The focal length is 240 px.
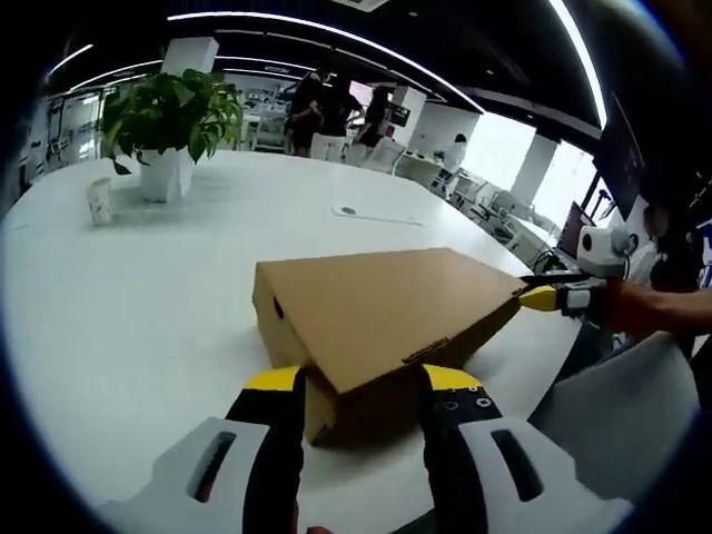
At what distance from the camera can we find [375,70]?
4833 mm

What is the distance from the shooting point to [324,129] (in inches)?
91.12

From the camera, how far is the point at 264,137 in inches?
99.83

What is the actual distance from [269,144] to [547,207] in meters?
5.23

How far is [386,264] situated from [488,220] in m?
4.81

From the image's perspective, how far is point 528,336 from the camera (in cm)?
40.4

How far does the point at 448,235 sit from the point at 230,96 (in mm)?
754

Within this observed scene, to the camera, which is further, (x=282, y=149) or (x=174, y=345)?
(x=282, y=149)

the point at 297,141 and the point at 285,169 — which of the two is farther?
the point at 297,141

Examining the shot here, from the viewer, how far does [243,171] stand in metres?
0.65

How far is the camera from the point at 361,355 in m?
0.12

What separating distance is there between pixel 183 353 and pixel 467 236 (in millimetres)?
868

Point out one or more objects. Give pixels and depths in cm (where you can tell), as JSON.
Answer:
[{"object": "white table", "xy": [134, 299]}, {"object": "flat white sheet", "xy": [379, 214], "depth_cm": 66.9}, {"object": "potted green plant", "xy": [171, 117]}, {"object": "closed brown cardboard shoe box", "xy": [388, 306], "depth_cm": 16.4}, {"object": "small paper cup", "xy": [100, 201]}]

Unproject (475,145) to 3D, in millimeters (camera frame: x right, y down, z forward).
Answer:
(2885, -3097, 5000)

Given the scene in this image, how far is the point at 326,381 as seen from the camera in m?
0.10

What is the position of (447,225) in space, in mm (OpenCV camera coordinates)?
(309, -147, 818)

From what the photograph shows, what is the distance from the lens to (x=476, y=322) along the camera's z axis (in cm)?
16.8

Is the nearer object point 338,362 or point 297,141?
point 338,362
